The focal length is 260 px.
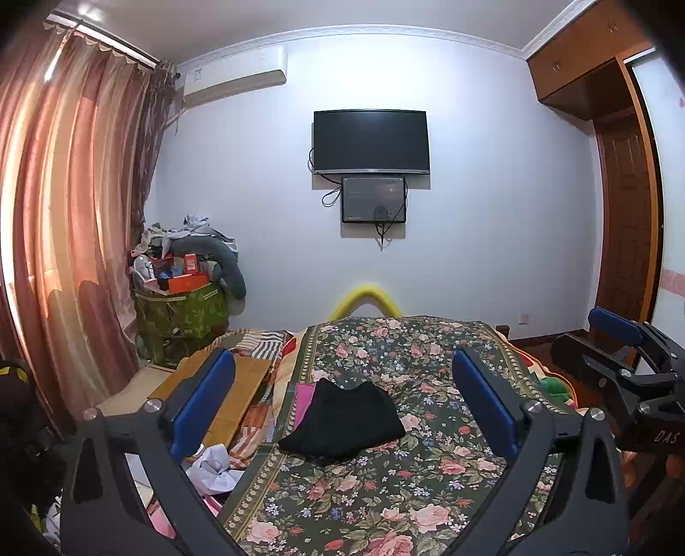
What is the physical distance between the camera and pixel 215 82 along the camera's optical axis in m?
1.34

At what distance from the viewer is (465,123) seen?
1.45 m

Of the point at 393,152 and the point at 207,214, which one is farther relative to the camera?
the point at 207,214

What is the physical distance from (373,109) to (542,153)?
52.89 inches

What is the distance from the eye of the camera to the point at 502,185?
152.7cm

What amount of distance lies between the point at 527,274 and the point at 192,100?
290.5 centimetres

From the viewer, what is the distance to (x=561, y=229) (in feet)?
5.10

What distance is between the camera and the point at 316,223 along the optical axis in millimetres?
1670

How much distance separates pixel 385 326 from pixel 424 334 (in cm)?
15.6

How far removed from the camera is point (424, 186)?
157.3cm

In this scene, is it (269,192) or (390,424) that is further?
(269,192)

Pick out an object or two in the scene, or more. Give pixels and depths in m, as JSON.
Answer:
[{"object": "floral bedspread", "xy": [428, 483], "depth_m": 0.317}]

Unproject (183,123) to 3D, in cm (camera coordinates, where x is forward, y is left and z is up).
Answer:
(154.3, 125.7, 120.8)

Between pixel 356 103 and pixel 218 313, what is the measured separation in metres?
1.67

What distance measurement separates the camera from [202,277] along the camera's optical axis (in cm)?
148.1

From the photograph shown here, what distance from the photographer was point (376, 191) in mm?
1527

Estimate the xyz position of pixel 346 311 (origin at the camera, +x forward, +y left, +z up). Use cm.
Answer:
(176.4, -2.1, -22.9)

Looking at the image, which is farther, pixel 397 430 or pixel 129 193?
pixel 129 193
